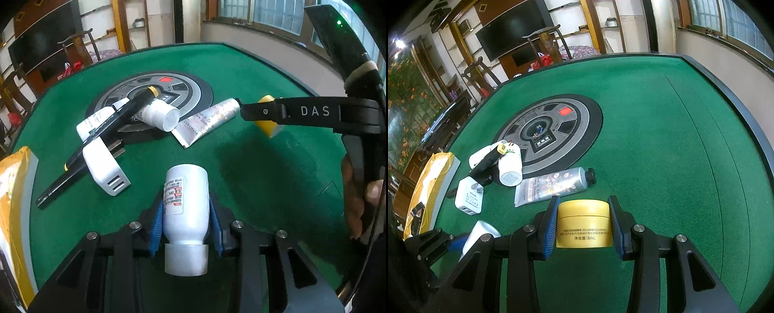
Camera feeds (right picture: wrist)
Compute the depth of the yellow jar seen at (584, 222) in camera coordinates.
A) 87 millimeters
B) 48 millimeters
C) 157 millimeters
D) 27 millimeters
A

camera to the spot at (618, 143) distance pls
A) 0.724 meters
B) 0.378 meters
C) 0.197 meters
C

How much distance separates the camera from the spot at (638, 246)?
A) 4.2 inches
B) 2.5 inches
B

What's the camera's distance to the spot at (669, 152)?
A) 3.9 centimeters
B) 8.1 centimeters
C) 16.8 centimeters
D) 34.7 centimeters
C

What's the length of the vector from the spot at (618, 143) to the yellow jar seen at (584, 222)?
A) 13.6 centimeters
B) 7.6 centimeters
A

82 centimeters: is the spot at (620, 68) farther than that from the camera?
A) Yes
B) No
B

